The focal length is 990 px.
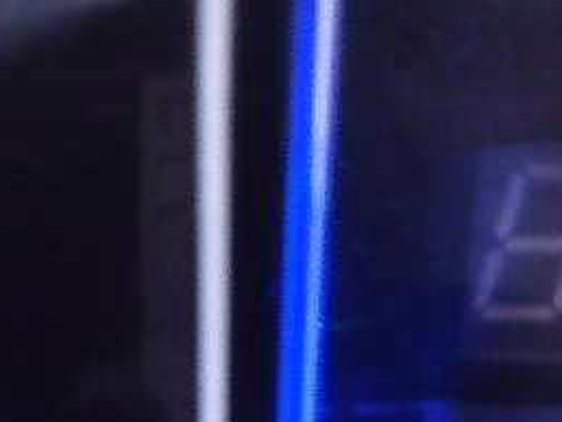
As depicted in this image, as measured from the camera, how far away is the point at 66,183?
59mm

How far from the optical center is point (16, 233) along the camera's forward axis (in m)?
0.06

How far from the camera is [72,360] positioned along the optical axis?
6.2cm

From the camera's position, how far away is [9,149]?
0.192ft

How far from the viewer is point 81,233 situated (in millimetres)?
60
